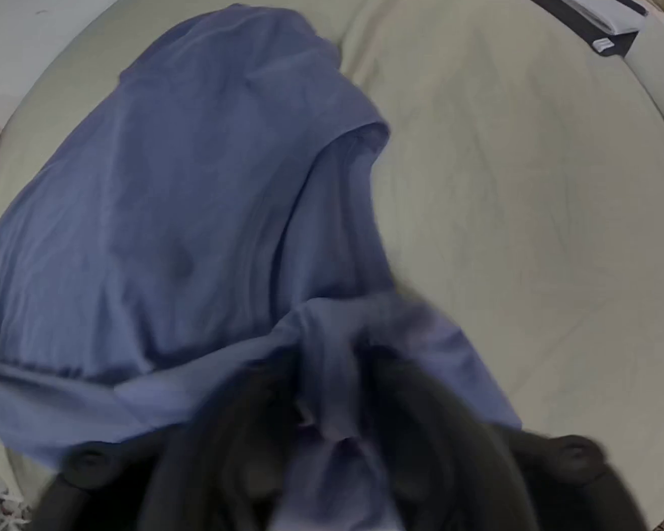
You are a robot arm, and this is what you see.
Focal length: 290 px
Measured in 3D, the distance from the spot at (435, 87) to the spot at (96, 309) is 28 centimetres.
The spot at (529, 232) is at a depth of 12 centimetres.
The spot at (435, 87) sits 14 centimetres from the camera.
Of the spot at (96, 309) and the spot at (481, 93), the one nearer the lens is the spot at (481, 93).
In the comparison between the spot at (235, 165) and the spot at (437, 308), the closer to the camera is the spot at (437, 308).
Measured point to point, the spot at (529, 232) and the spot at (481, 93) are 9 centimetres apart.
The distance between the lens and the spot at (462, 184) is 13 centimetres.
